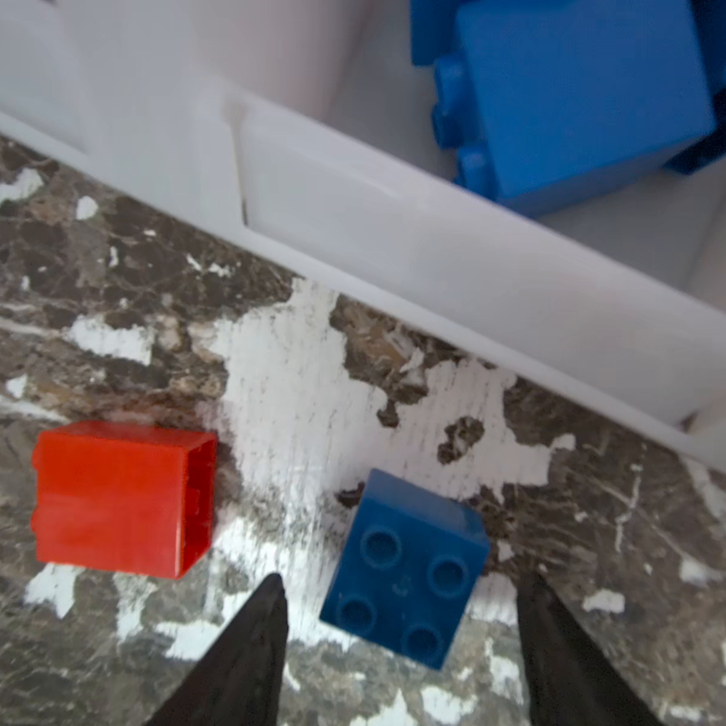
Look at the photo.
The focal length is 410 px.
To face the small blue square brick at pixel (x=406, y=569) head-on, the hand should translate 0.003 metres to the right and 0.005 metres up.
